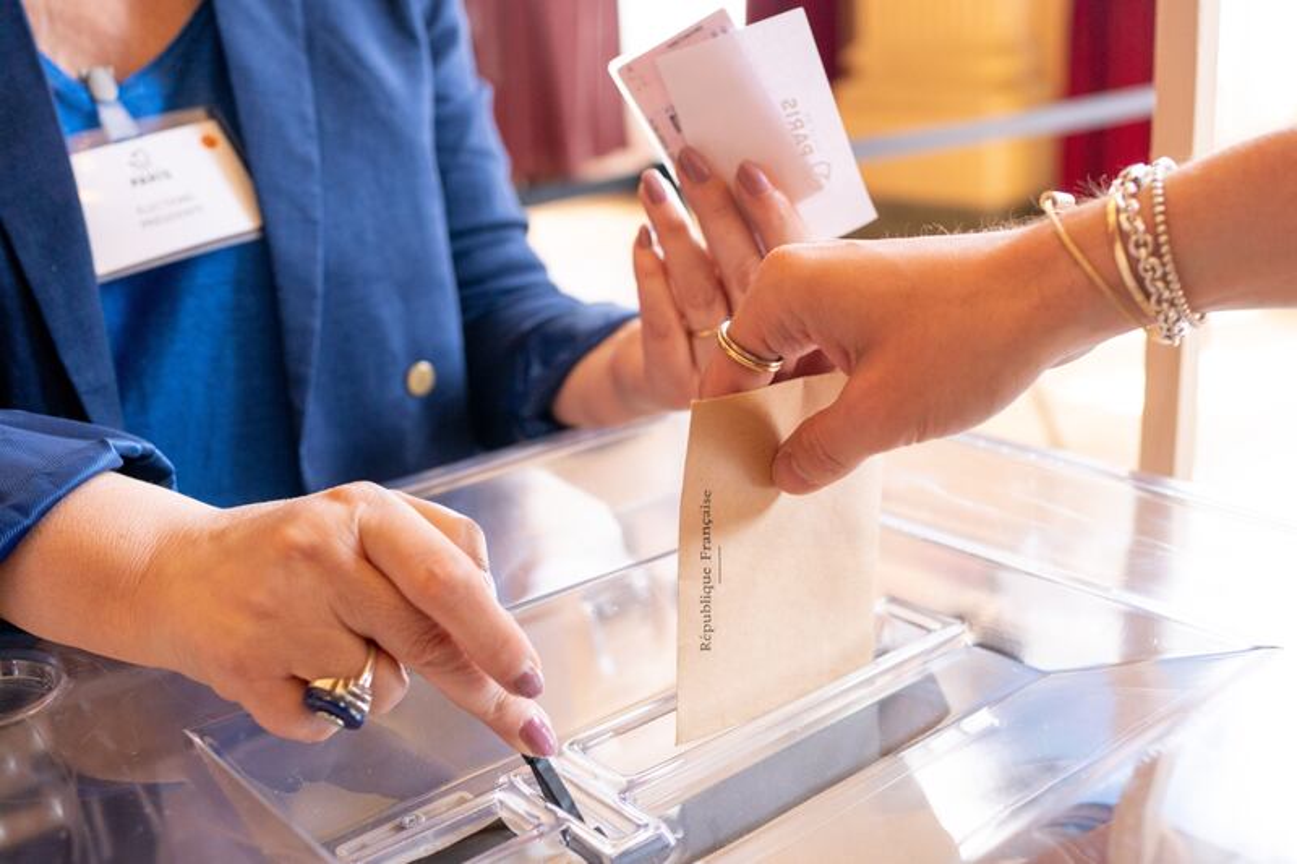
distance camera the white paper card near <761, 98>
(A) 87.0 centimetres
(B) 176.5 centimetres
A
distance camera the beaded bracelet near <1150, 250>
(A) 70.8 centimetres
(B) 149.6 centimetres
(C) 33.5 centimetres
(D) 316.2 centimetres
A
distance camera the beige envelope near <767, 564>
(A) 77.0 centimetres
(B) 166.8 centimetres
A
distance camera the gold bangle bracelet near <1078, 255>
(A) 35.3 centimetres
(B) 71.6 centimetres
B
